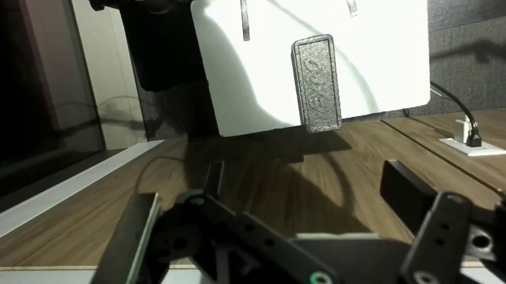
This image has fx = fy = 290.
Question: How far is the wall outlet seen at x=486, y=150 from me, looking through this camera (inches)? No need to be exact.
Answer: Close to 26 inches.

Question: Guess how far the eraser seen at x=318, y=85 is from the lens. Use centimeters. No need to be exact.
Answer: I'd say 41 centimeters.

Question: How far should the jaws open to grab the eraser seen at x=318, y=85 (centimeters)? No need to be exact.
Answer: 6 centimeters or so.

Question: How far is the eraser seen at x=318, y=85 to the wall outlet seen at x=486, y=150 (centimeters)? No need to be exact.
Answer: It's about 53 centimeters.

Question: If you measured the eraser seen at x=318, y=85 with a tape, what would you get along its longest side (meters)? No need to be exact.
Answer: I'd say 0.13 meters.

